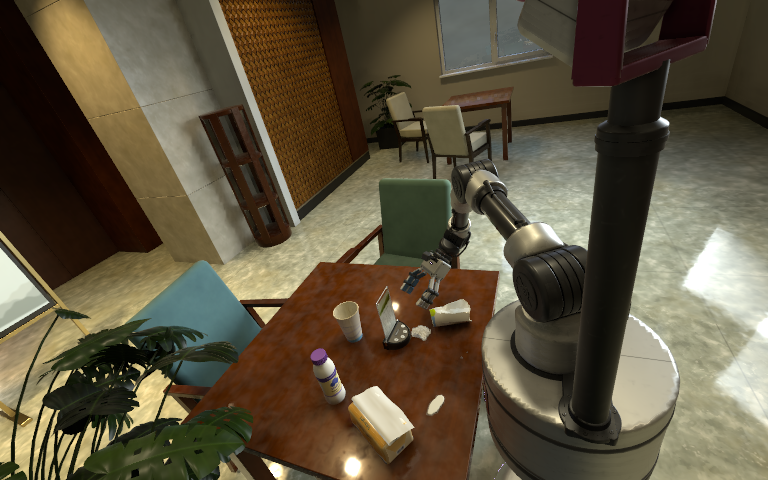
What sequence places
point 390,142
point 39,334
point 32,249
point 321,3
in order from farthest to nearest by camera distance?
point 390,142 > point 321,3 > point 32,249 > point 39,334

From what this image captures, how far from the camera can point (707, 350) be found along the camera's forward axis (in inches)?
67.64

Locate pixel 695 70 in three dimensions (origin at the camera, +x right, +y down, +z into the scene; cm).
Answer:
(415.7, -226.2, 456.5)

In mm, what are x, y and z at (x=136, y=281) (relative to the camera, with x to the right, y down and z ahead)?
(-2676, 449, 3698)

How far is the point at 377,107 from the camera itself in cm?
639.5

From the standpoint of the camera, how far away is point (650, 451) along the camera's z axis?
58.8 centimetres

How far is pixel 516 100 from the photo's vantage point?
5510mm

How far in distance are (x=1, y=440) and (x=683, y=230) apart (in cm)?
486.1

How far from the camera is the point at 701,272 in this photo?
7.099ft

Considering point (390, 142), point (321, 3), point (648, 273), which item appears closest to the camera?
point (648, 273)

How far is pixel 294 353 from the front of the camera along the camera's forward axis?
48.48 inches

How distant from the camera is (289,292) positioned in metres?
2.92

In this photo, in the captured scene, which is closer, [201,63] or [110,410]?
[110,410]

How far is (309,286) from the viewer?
1.58m

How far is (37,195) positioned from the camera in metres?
3.80

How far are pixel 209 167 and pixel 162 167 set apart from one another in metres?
0.41

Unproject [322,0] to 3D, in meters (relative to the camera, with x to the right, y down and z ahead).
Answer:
(-0.813, -3.167, 4.523)

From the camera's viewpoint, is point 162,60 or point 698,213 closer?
point 698,213

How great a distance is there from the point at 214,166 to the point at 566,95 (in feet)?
16.60

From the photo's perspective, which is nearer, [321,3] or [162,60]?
[162,60]

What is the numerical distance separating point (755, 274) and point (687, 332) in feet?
2.37

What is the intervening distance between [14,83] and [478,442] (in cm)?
522.2

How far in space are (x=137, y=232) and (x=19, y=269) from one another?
2.00 m
